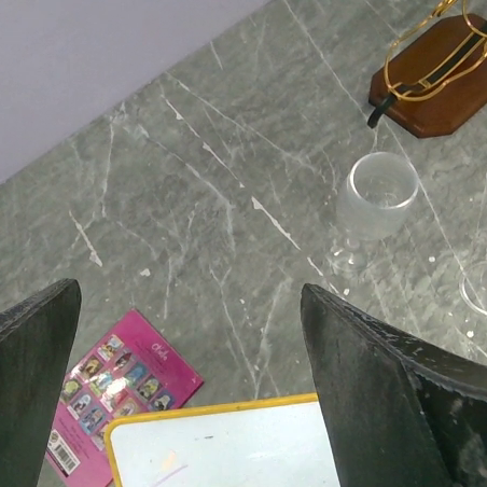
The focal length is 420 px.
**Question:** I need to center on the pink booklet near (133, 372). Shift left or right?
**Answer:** Left

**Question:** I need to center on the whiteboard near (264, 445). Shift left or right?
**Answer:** Right

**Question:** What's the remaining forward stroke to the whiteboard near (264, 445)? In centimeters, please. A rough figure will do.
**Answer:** 2 cm

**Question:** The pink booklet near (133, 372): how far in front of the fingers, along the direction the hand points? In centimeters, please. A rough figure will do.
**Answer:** 13 cm

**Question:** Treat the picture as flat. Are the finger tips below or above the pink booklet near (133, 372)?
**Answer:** Above

